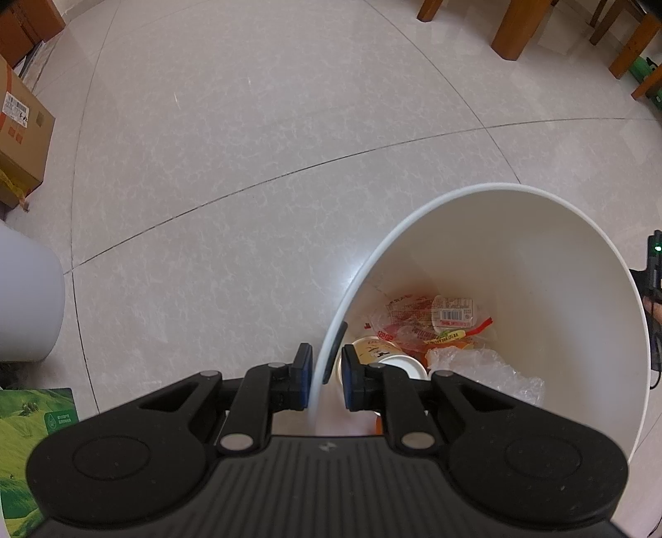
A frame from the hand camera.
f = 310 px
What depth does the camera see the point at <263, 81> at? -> 48.7 cm from the camera.
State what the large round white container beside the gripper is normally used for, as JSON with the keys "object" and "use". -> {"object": "white bin", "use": "holding trash"}
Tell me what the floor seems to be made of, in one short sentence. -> The floor seems to be made of glossy tiles.
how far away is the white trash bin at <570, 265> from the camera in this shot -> Maybe 17.3 cm.
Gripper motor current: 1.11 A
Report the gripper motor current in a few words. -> 1.11 A
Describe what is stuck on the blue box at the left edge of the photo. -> The box at the left edge is brown, not blue, and it has a white label on it.
